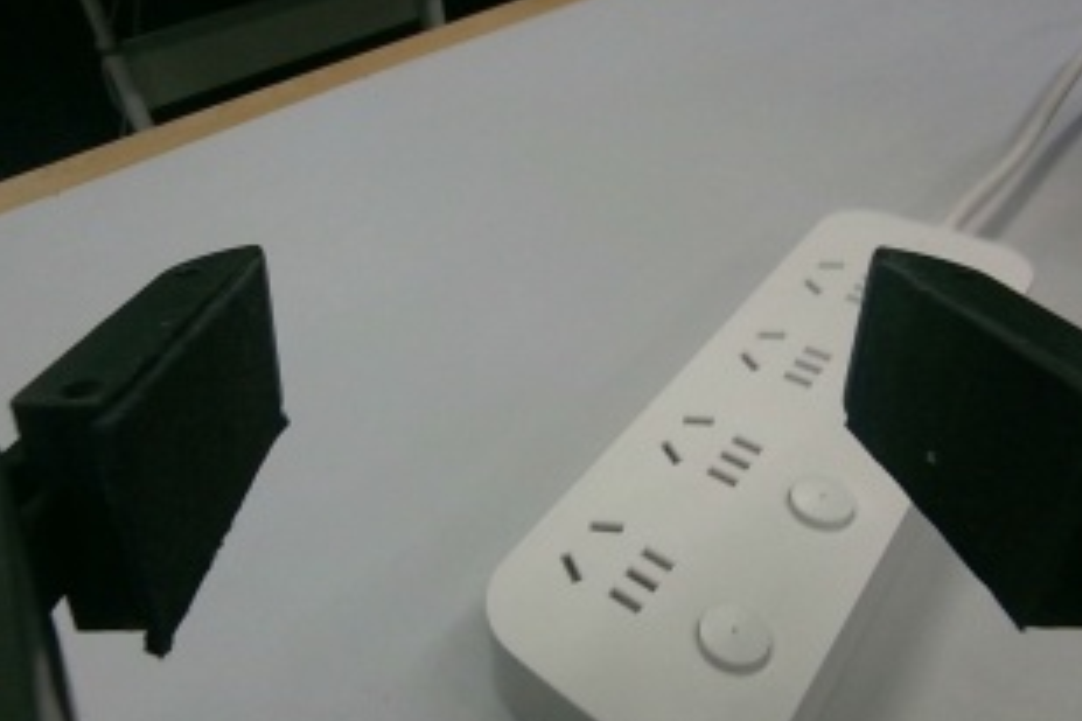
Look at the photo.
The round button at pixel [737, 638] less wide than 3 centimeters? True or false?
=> True
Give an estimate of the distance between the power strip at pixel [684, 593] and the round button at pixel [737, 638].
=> 1.5 centimeters
